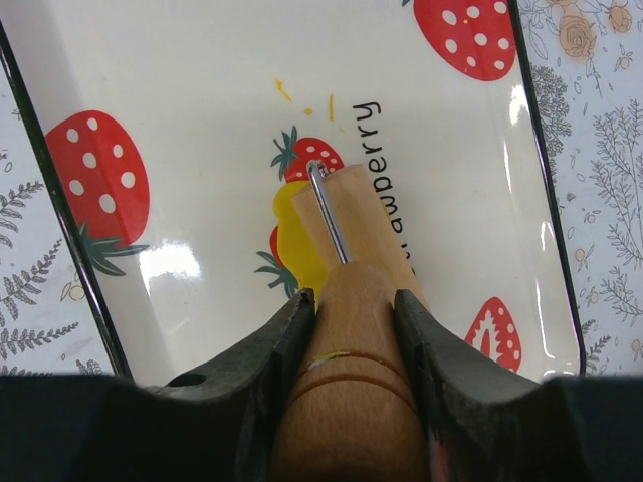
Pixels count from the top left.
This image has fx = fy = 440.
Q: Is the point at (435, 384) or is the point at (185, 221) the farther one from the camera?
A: The point at (185, 221)
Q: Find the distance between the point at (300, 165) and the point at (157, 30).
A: 0.098 m
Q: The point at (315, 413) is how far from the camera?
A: 0.084 m
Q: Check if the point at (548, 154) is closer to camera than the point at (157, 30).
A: No
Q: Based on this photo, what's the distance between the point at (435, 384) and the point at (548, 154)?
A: 0.253 m
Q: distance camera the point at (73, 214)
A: 0.225 m
